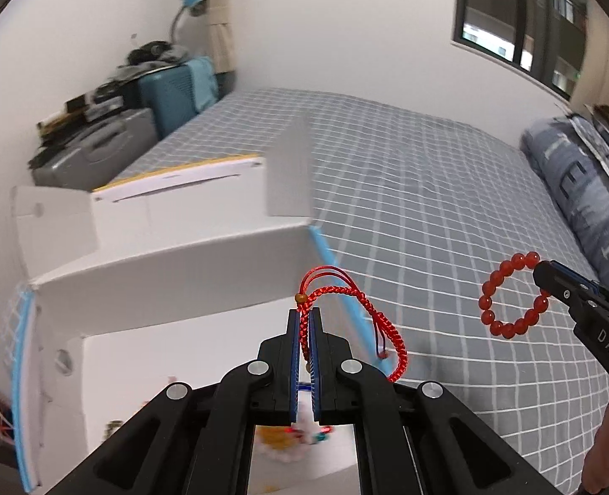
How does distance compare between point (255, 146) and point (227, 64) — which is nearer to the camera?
point (255, 146)

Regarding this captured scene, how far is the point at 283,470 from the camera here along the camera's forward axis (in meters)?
0.185

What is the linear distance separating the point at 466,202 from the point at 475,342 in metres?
0.430

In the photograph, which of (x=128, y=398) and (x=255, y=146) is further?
(x=255, y=146)

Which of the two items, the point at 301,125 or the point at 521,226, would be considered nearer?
the point at 301,125

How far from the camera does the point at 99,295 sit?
21.5 cm

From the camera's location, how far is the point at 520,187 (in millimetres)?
687

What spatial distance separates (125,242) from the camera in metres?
0.388

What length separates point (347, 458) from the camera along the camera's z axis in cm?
19.6

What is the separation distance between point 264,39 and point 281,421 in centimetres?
130.9

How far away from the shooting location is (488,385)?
24.2cm

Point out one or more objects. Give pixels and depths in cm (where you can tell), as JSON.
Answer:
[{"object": "open white box", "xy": [170, 275], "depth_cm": 23.7}, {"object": "red braided cord bracelet", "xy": [356, 302]}]

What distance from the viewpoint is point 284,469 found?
185 mm

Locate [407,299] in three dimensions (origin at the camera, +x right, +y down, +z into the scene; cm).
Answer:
(14.9, 7.3, 34.7)

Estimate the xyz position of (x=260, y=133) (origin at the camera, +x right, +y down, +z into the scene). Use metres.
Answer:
(-0.139, -0.367, 0.771)

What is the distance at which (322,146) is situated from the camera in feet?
2.391

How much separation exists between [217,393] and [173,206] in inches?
16.78

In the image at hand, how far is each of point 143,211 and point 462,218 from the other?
2.196 ft
